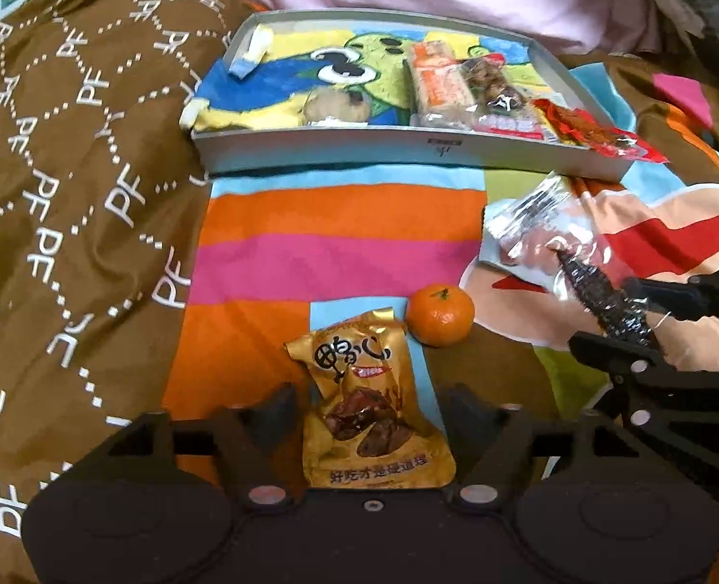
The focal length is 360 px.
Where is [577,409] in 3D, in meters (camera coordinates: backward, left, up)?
(-0.159, -0.116, -0.062)

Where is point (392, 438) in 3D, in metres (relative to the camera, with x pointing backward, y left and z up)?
(-0.135, -0.013, -0.059)

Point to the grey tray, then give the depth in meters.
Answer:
(331,147), 0.223 meters

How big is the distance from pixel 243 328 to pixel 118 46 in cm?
27.2

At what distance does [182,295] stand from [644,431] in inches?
8.99

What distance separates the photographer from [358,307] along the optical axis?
198mm

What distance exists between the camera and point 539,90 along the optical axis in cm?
31.5

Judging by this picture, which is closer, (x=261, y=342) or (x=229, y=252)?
(x=261, y=342)

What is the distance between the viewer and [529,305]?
0.682ft

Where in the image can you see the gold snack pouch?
(370, 406)

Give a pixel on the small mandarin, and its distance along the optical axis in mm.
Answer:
[440, 315], 182 mm

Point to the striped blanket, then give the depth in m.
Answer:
(341, 242), 0.215 m

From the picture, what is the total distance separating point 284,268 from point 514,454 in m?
0.16

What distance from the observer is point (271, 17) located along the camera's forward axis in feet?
1.04

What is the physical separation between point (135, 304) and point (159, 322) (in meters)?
0.02

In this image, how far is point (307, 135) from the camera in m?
0.21

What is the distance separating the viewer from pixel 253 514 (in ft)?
0.17

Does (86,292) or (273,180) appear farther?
(273,180)

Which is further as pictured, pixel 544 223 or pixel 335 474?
pixel 544 223

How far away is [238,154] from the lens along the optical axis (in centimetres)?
21.9

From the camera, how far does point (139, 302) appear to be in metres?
0.17
